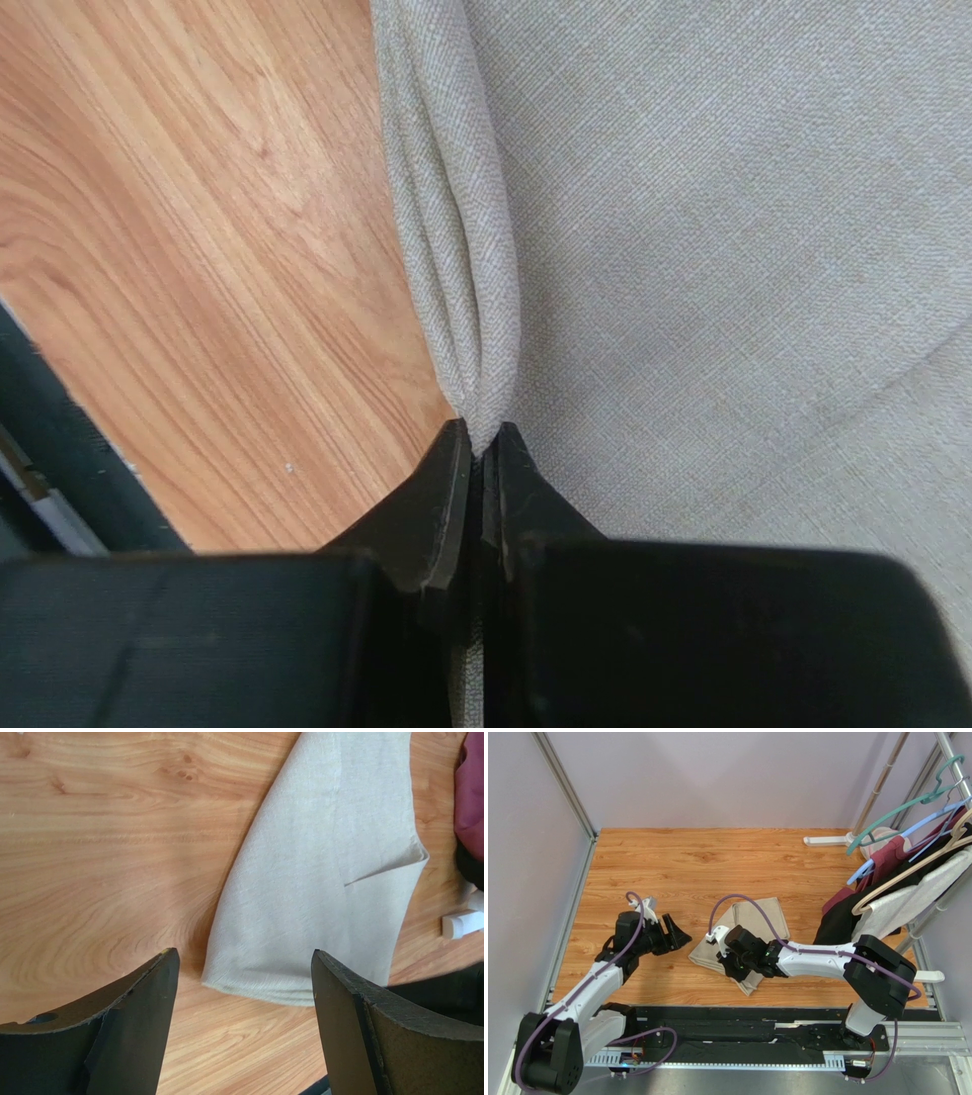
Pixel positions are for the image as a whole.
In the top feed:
(1) Left of the end effector or right of it, where's the cloth @ (779, 229)?
Solution: Looks like right.
(2) How far is the cloth @ (779, 229) in front of your fingers, counting only the gripper's forward direction, in centimetres?
Solution: About 3.3 centimeters, forward only.
